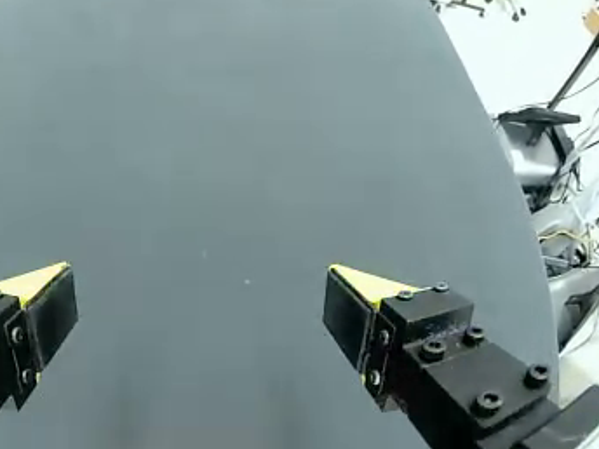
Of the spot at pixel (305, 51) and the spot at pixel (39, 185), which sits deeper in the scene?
spot at pixel (305, 51)
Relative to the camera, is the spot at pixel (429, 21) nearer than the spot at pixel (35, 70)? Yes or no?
no
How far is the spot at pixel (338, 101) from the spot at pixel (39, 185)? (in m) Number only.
0.298
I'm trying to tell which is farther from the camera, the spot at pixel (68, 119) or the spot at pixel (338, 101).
spot at pixel (338, 101)
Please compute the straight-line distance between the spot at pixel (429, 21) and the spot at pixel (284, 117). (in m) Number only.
0.321
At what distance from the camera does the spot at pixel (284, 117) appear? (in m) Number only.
0.338
